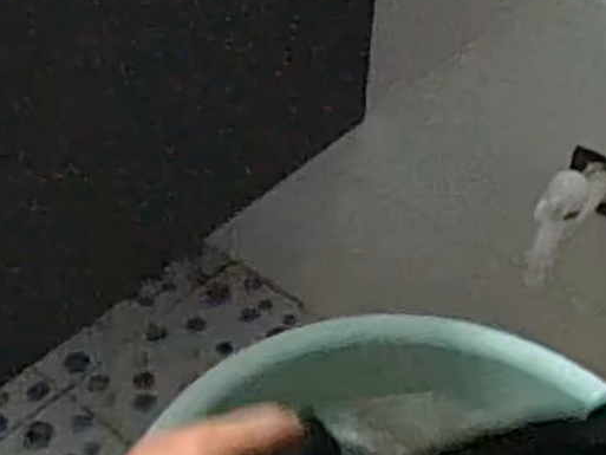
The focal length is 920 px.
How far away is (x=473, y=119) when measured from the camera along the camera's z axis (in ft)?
2.828

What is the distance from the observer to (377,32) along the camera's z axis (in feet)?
2.884

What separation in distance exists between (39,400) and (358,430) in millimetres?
561

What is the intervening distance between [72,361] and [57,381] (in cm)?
3.4

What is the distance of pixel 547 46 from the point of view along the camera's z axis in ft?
2.584

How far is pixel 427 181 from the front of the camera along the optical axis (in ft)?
2.984

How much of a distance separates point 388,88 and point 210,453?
56.7 centimetres

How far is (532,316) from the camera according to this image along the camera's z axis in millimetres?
885

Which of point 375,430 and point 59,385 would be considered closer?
point 375,430

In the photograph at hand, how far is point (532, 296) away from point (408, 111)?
21.2cm

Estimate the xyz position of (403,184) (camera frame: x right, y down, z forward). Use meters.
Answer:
(0.100, -0.042, 0.924)

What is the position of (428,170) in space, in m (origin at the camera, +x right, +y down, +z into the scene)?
(0.122, -0.055, 0.904)

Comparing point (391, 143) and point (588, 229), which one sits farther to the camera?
point (391, 143)

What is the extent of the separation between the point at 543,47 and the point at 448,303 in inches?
10.78

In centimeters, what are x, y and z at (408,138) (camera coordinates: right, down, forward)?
(10.2, -8.5, 90.4)

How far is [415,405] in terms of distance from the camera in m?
0.635

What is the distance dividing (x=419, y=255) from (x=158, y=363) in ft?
1.176

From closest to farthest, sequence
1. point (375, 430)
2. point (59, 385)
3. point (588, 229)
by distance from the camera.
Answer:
point (375, 430)
point (588, 229)
point (59, 385)

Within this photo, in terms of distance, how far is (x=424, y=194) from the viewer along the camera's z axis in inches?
36.06

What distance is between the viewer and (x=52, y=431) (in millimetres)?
1019

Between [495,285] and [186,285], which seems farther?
[186,285]

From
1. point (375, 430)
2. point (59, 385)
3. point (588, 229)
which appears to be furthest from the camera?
point (59, 385)

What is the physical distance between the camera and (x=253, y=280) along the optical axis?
1177mm
